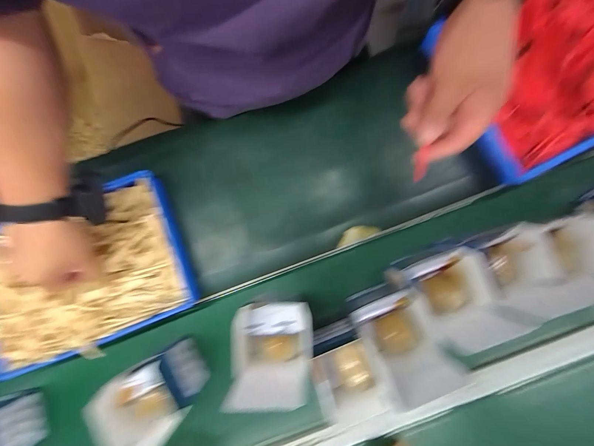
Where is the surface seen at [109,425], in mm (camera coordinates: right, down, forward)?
(-234, 252, 342)

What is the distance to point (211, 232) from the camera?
18.85 inches

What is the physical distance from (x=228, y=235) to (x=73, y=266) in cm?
21.3

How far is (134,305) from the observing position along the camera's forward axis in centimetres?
45.1

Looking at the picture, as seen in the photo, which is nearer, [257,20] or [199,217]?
[257,20]

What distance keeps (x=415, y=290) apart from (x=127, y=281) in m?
0.438

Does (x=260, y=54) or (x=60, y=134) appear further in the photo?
(x=60, y=134)

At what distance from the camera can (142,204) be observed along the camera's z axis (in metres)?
0.443

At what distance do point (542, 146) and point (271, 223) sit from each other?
1.498 feet

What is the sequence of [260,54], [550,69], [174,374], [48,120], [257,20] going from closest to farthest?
[257,20], [260,54], [48,120], [174,374], [550,69]

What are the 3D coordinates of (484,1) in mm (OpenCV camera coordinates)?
(154, -182, 225)

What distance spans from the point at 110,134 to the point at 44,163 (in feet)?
1.296

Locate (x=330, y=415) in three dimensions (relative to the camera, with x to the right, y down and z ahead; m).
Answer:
(0.042, 0.242, 0.345)

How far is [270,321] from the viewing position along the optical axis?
0.381 m

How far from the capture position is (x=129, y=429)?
1.168 feet

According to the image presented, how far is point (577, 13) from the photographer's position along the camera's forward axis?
40.8 cm

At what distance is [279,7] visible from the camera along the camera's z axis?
239mm

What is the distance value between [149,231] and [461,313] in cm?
45.8

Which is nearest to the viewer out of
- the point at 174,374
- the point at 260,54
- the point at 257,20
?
the point at 257,20

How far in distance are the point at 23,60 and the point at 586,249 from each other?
72.4 cm

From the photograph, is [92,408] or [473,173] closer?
[92,408]

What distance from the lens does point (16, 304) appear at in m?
0.449

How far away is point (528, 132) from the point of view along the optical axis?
17.40 inches
